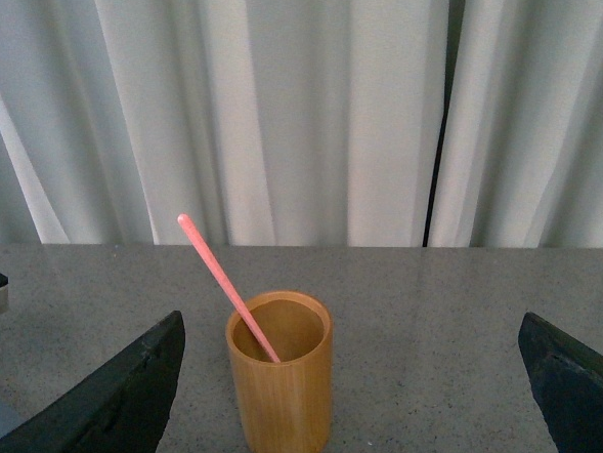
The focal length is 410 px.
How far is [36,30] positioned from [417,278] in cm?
59.2

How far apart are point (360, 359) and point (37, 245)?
0.556 meters

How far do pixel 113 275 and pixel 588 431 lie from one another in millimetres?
612

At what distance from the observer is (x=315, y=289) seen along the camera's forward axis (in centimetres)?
55.1

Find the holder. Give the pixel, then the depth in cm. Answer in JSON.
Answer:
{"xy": [278, 379], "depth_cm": 28.1}

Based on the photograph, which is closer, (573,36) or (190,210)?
(573,36)

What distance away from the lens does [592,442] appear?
7.5 centimetres

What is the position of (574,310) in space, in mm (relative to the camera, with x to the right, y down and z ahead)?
(346, 106, 502)

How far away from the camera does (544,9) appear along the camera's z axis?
0.491 m

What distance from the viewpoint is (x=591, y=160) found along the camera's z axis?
591 mm

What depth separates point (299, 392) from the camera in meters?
0.291

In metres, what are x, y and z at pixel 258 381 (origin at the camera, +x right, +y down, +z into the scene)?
(-0.030, 0.109, 0.285)

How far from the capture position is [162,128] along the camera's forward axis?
1.843 feet

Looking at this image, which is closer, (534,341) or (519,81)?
(534,341)

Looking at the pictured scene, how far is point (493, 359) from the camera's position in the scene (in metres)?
0.434

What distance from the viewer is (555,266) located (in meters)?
0.579

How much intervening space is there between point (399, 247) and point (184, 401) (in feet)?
1.251

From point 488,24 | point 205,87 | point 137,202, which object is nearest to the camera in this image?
point 488,24
